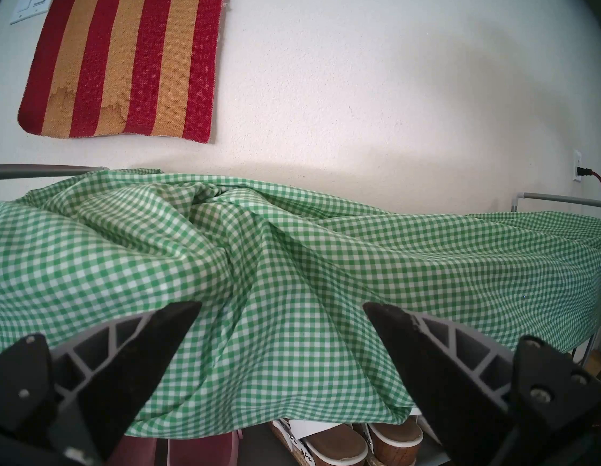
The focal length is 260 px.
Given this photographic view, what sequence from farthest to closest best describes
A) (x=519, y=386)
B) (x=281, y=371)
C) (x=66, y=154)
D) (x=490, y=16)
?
(x=490, y=16)
(x=66, y=154)
(x=281, y=371)
(x=519, y=386)

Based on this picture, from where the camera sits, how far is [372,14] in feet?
1.55

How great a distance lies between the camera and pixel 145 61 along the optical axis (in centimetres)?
38.0

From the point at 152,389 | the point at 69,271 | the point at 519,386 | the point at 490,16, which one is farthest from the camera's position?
the point at 490,16

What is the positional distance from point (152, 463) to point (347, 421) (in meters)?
0.24

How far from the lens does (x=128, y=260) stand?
0.11m

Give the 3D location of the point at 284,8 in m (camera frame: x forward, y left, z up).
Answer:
(0.432, 0.025, 0.416)

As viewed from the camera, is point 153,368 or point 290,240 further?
point 290,240

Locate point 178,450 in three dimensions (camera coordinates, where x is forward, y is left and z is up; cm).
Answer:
(25.3, 14.0, -25.5)

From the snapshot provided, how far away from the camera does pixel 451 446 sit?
6.1 cm

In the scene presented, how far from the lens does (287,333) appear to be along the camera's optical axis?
165 millimetres

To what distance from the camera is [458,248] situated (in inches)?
8.04

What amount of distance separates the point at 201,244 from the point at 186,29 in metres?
0.46

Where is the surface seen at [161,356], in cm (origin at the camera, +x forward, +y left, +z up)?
(8.1, 4.7, -4.2)

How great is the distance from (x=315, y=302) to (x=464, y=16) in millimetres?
786

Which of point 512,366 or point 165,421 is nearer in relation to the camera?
point 512,366

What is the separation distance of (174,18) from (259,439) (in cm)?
67.8

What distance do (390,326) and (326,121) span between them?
45.8 centimetres

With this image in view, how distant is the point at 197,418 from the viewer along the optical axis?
128 millimetres

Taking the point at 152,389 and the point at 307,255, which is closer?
the point at 152,389

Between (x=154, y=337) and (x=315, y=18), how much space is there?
580mm

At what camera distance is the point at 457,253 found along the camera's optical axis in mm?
194

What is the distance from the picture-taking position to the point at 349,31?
468mm
